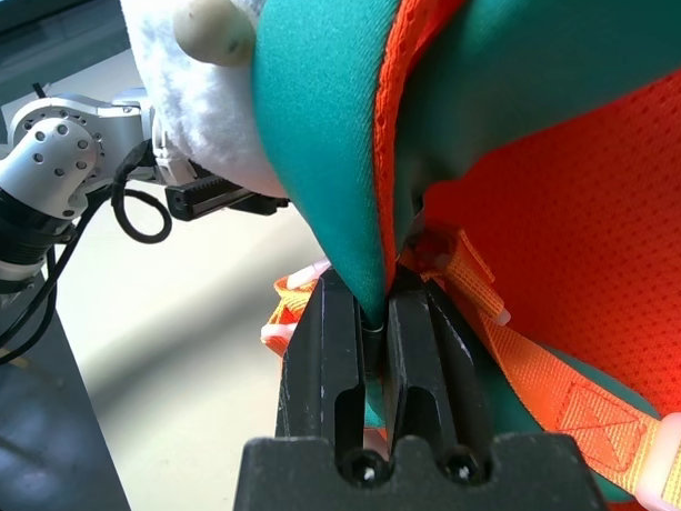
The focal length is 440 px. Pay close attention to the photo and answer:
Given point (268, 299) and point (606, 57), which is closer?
point (606, 57)

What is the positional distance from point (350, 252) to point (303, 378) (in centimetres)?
2.9

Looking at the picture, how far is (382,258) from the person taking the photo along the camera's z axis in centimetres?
9.5

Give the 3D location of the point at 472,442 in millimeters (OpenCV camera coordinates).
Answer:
(22, 31, 72)

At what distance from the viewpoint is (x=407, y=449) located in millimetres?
61

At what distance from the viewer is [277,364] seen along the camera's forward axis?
32.8cm

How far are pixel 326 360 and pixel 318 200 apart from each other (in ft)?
0.110

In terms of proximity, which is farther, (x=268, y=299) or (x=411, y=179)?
(x=268, y=299)

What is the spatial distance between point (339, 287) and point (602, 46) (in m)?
0.067

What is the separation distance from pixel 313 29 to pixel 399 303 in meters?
0.058

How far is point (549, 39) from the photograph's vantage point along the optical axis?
0.070 metres

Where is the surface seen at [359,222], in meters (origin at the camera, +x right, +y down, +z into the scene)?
(0.004, -0.007, 0.090)

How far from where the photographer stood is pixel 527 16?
0.221 feet

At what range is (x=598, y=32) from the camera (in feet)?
0.223

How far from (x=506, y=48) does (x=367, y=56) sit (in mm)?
23

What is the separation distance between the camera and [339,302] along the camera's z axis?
0.320 feet

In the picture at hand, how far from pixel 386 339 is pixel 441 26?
0.207 feet

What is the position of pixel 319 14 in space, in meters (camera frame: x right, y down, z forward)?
(-0.004, -0.044, 0.079)

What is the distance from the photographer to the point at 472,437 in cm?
7.3

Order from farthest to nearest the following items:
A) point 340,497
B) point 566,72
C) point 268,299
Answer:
point 268,299 → point 566,72 → point 340,497

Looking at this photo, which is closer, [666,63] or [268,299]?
[666,63]

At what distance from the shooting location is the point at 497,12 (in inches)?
2.72

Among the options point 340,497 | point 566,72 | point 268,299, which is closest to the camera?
point 340,497
